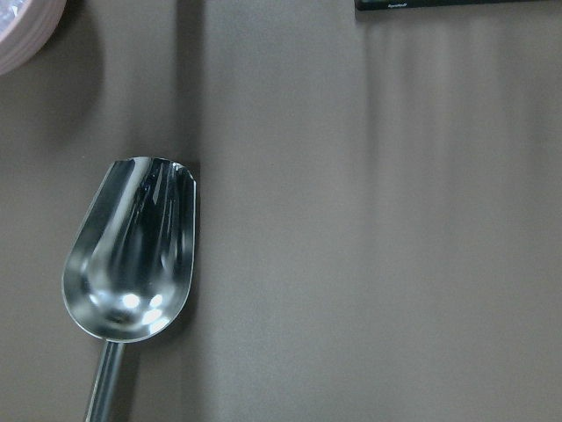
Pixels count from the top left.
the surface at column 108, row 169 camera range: 35 cm
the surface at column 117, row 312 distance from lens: 33 cm
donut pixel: not visible
